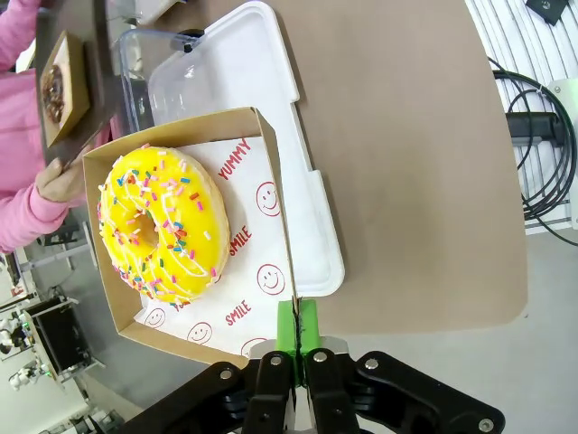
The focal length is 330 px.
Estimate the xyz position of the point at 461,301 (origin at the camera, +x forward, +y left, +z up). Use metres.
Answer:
(0.393, -0.236, -0.109)

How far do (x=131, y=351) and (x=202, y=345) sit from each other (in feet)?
11.733

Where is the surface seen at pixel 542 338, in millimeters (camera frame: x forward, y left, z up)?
(843, -889, -410)

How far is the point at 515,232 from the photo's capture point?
34.0 centimetres

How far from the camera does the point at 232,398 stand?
9.2 cm

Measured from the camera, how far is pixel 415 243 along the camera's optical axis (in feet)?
1.352

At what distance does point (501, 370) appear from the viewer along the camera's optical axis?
95.0 centimetres

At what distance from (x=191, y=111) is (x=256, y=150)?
1.477 feet

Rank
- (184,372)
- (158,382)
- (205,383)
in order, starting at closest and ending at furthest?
(205,383) < (184,372) < (158,382)

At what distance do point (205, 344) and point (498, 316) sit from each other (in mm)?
388

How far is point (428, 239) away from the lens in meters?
0.401

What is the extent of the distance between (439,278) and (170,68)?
22.67 inches

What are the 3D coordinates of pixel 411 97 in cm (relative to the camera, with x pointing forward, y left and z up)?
(36.9, -15.3, 15.4)

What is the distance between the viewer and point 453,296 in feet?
1.308

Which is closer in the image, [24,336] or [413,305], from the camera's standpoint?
[413,305]

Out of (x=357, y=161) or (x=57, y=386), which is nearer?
(x=357, y=161)

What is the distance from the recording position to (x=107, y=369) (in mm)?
3799

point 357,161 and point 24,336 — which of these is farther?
point 24,336

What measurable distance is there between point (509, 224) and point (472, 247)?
5.8 centimetres

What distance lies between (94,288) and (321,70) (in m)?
3.691

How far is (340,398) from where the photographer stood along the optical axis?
0.080 m

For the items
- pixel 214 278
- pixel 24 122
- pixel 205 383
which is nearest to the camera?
pixel 205 383

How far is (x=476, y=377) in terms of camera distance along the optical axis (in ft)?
3.300
